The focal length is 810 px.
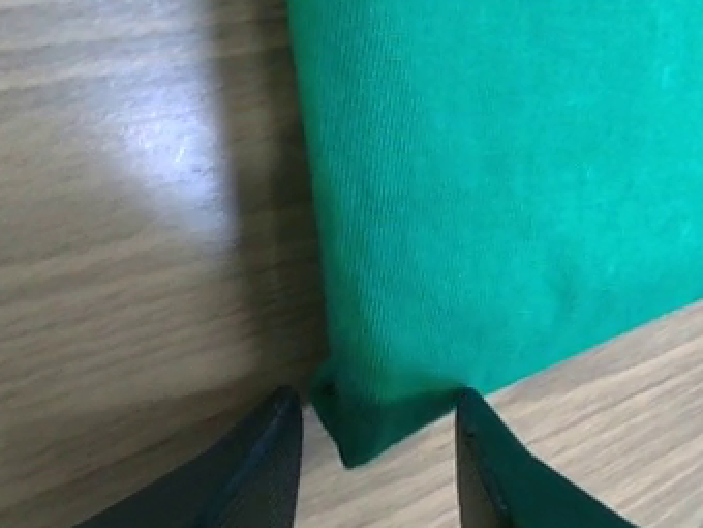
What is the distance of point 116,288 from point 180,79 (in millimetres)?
33

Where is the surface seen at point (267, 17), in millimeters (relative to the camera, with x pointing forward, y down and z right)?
(126, -37, -13)

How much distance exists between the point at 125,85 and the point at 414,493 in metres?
0.11

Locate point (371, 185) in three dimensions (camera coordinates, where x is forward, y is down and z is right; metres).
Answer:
(0.125, -0.012, 0.003)

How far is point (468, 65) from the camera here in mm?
125

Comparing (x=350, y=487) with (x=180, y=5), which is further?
(x=350, y=487)

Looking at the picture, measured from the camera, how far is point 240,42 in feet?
0.41

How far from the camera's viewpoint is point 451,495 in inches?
7.40

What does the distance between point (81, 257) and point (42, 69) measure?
2.7cm

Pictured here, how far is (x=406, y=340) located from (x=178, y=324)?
38 millimetres

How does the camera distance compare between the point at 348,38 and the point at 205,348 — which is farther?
the point at 205,348

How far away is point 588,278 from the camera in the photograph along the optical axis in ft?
0.49

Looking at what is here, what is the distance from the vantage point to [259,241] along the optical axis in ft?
0.45

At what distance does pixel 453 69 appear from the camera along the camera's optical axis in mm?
124

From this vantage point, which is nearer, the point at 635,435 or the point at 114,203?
the point at 114,203

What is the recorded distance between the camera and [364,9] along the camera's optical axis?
115mm

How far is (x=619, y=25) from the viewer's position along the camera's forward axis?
5.44 inches

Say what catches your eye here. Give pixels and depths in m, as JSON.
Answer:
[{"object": "green cloth", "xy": [629, 67], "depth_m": 0.142}]
